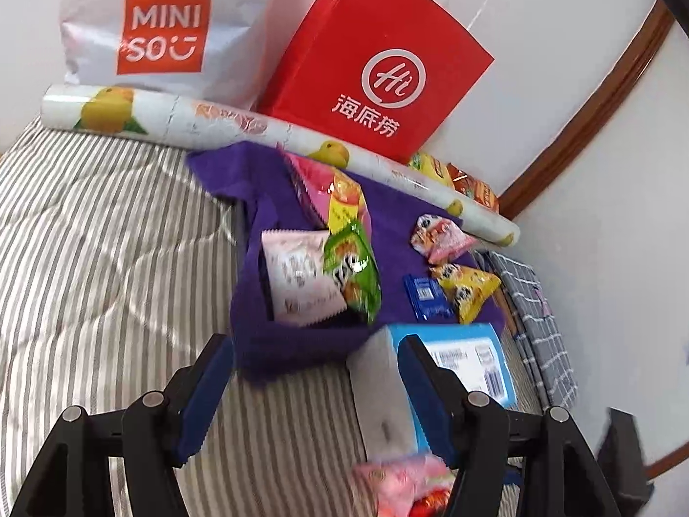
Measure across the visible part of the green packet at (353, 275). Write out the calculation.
True span ~ 3.5 cm
Endpoints: (336, 283), (376, 265)
Apparent span = sqrt((376 - 336)**2 + (283 - 265)**2) = 44 px
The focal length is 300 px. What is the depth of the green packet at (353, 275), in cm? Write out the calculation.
Depth = focal length * true span / apparent span = 300 * 3.5 / 44 = 23.9 cm
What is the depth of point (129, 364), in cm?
15.1
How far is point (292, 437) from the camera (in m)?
0.17
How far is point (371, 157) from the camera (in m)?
0.36
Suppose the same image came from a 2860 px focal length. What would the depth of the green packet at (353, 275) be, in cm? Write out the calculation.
Depth = focal length * true span / apparent span = 2860 * 3.5 / 44 = 227.5 cm
